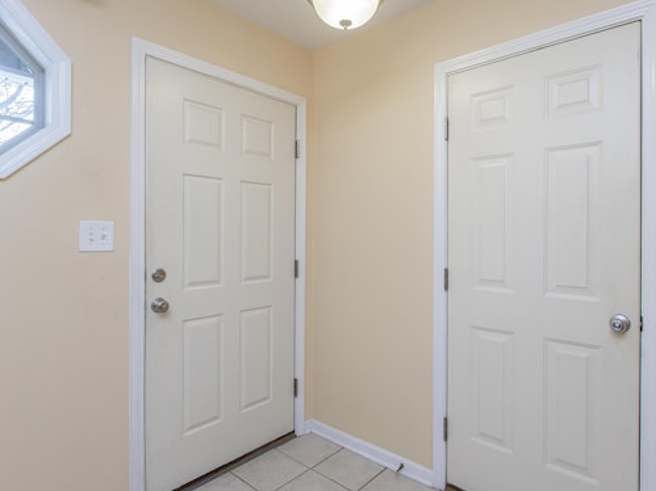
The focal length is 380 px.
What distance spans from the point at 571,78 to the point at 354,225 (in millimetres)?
1230

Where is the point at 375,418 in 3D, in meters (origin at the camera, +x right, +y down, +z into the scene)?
(0.27, 0.98, 2.14)

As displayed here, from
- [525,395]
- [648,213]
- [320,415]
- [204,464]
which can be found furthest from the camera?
[320,415]

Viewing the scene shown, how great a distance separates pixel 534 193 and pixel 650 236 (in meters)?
0.42

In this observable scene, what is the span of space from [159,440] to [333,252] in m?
1.32

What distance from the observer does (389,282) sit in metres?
2.09

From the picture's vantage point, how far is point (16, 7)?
54.5 inches

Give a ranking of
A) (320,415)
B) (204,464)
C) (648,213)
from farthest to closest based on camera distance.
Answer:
1. (320,415)
2. (204,464)
3. (648,213)

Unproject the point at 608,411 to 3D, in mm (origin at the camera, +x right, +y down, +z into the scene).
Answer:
(1072, 636, 1429)

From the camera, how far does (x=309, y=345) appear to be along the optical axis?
2460mm

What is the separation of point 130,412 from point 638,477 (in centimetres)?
202

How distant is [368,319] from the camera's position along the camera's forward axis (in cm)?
218

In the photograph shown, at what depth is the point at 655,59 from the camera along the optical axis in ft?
4.38

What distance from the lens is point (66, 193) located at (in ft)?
4.95

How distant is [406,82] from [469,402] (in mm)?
1639

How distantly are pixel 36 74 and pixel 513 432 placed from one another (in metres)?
2.46

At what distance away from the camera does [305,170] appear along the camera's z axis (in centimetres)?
240

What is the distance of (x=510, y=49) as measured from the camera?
166 cm

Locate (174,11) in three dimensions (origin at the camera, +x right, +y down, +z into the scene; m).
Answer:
(-0.72, -1.10, 1.81)

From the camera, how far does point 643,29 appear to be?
1359 mm

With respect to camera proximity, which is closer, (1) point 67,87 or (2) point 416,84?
(1) point 67,87

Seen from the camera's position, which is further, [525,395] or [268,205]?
[268,205]

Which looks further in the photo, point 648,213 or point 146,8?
point 146,8
